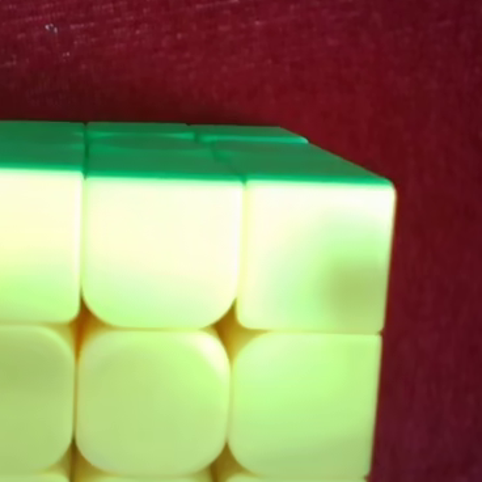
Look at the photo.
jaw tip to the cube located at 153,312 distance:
2.1 cm
